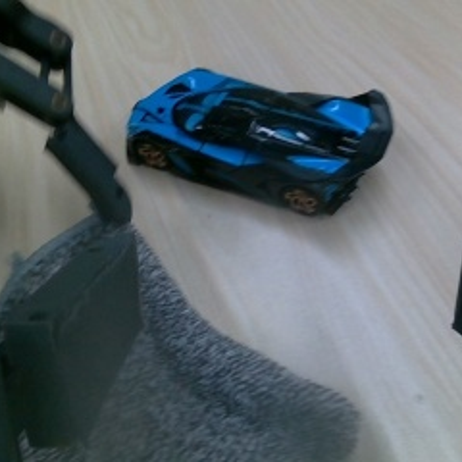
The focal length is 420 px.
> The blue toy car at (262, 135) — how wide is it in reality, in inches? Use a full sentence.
The blue toy car at (262, 135) has a width of 2.4 inches.
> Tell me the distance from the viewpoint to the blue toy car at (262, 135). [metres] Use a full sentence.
The depth of the blue toy car at (262, 135) is 0.210 metres.
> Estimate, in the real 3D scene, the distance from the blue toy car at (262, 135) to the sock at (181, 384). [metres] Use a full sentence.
A string stretched from the blue toy car at (262, 135) to the sock at (181, 384) would measure 0.123 metres.
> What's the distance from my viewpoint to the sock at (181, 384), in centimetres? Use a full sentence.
The camera sees the sock at (181, 384) at a depth of 14.6 centimetres.
